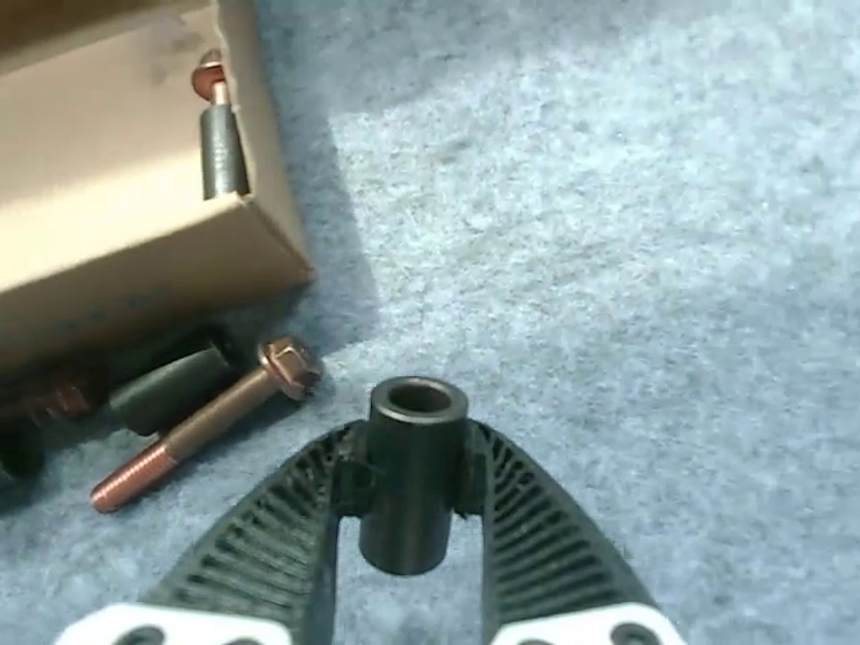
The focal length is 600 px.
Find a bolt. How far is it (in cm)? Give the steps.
Pixel: (203, 430)
Edges: (114, 472), (314, 353)
Apparent size = sqrt((314 - 114)^2 + (472 - 353)^2) = 233 px
Real size: about 6.7 cm
Depth = focal length * real size / apparent size = 600 * 6.7 / 233 = 17.3 cm
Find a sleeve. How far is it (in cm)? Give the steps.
Pixel: (410, 470)
Edges: (398, 574), (425, 378)
Apparent size = sqrt((425 - 398)^2 + (574 - 378)^2) = 198 px
Real size: about 3.7 cm
Depth = focal length * real size / apparent size = 600 * 3.7 / 198 = 11.2 cm
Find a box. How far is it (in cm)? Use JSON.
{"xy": [135, 255], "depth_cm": 14.8}
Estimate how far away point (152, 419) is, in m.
0.174
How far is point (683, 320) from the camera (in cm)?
17.3
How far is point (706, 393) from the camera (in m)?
0.167
